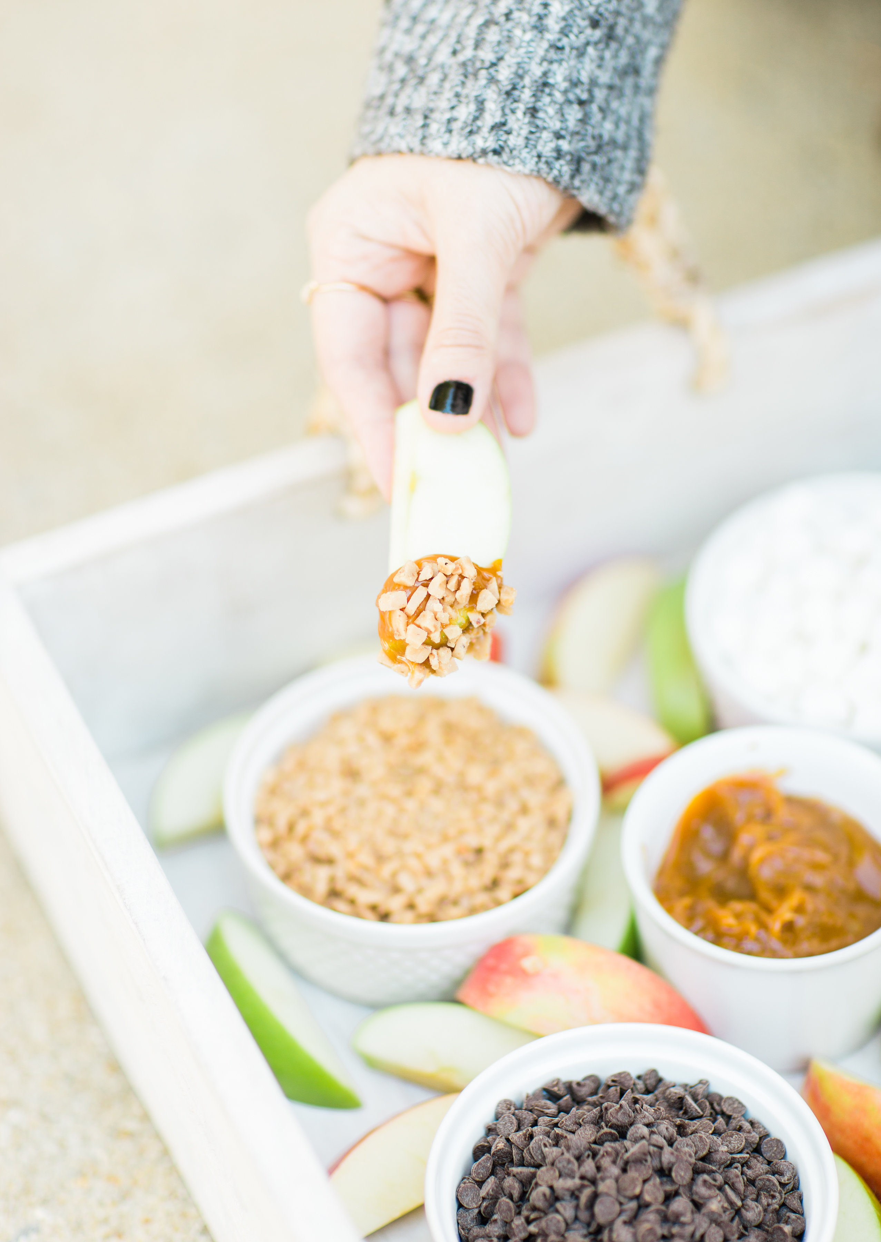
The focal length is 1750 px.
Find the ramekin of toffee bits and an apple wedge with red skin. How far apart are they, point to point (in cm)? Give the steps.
Ramekin of toffee bits: pixel (392, 842), depth ≈ 46.3 cm
Apple wedge with red skin: pixel (570, 987), depth ≈ 43.9 cm
Difference in the image plane ≈ 5.6 cm
Depth difference = 46.3 - 43.9 = 2.4 cm
Straight-line distance = √(difference in the image plane² + depth difference²) = √(5.6² + 2.4²) = 6.1 cm
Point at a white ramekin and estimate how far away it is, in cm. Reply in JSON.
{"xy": [392, 943], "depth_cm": 44.4}
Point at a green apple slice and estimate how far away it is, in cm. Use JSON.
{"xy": [277, 1015], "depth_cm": 44.3}
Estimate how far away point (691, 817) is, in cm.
47.1
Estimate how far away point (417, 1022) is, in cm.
45.2
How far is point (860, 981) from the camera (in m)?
0.43
